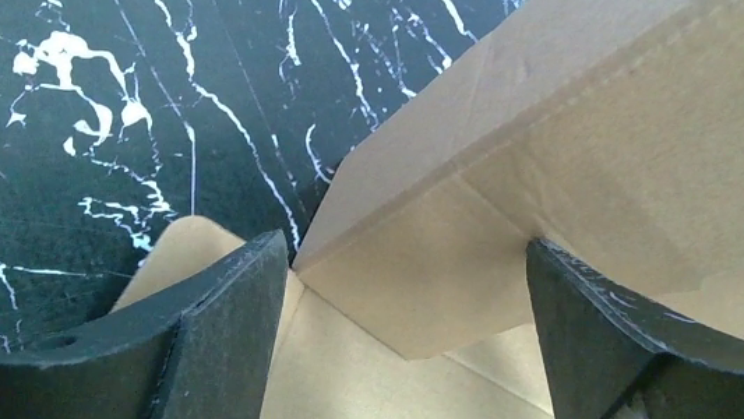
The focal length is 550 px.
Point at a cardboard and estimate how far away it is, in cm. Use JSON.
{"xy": [656, 119], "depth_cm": 11.5}
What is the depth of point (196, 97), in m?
0.21
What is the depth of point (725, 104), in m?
0.11
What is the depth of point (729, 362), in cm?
6.9
